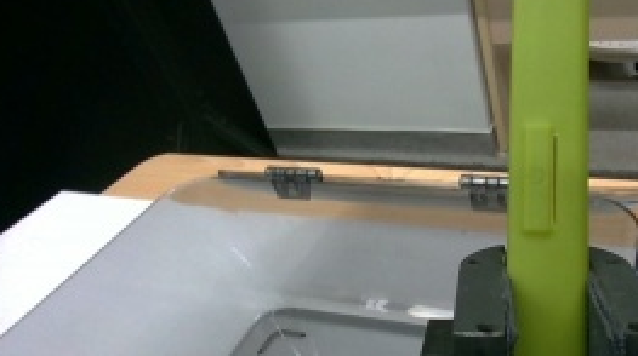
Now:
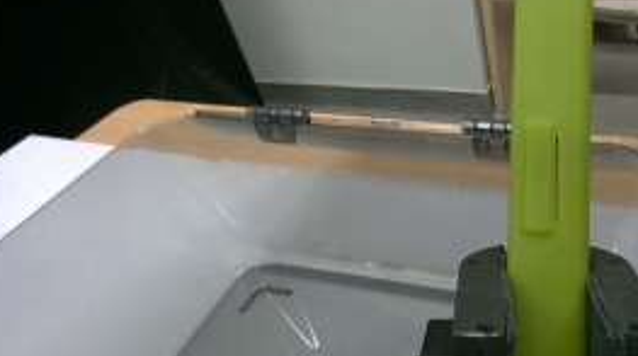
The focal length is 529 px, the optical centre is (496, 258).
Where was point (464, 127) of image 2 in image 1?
[461, 183]
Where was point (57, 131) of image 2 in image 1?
[84, 186]
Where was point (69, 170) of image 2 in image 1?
[103, 228]
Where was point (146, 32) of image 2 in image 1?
[164, 86]
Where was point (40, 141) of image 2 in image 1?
[70, 197]
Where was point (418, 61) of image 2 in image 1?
[423, 104]
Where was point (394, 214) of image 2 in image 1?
[400, 259]
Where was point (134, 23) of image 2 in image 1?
[153, 77]
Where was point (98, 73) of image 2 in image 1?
[118, 125]
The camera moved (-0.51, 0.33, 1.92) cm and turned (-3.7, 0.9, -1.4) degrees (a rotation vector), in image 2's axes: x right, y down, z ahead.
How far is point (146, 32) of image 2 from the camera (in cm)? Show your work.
In image 1: (164, 86)
Lens distortion: small
Corrected for the turn = (164, 86) rotated by (3.7, -0.9, 1.4) degrees = (149, 37)
Disparity in y = 37 - 32 = 5 px, too small to triangulate
Estimated depth ~ 123.2 cm
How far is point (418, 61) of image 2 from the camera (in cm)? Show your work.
In image 1: (423, 104)
Lens distortion: small
Corrected for the turn = (423, 104) rotated by (3.7, -0.9, 1.4) degrees = (417, 64)
Disparity in y = 64 - 61 = 3 px, too small to triangulate
Estimated depth ~ 143.3 cm
